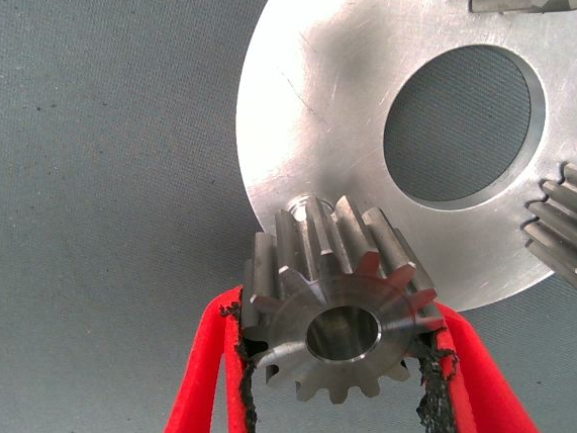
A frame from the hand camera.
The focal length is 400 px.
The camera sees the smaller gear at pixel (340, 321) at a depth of 82 millimeters.
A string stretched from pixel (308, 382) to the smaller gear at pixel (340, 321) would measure 16 millimeters.
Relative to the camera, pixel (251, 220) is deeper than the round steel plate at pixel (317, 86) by 24 millimeters.
